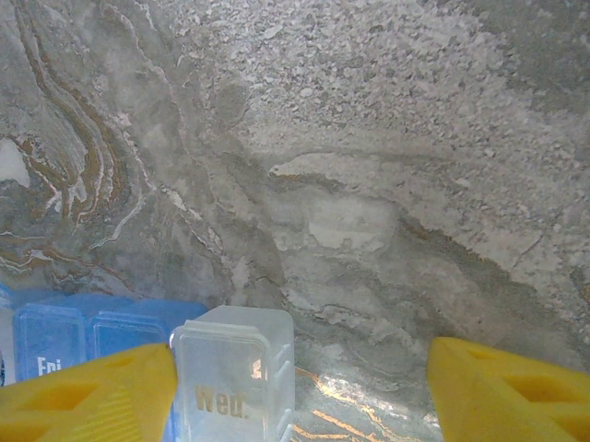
end effector lateral offset to the translucent blue pill box at (x=100, y=331): Left 5.8 cm.
end effector approach offset of the translucent blue pill box at (x=100, y=331): 1.1 cm.
